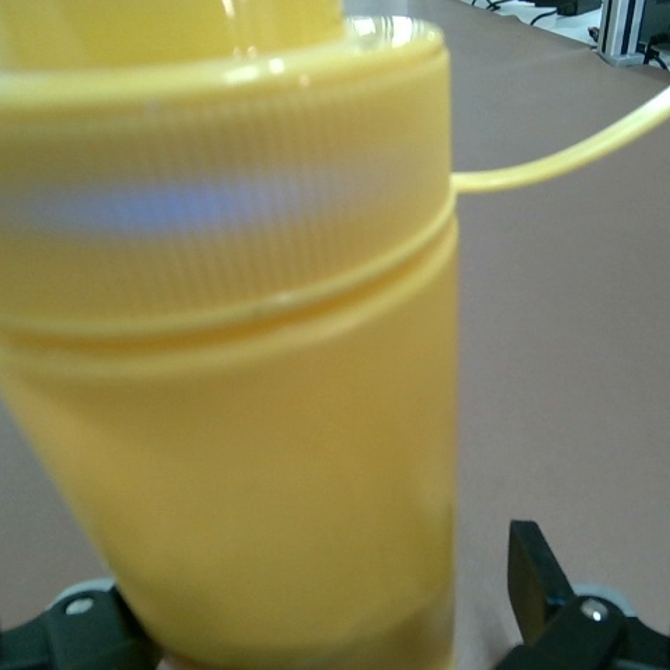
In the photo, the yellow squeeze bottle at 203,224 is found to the left of the gripper.
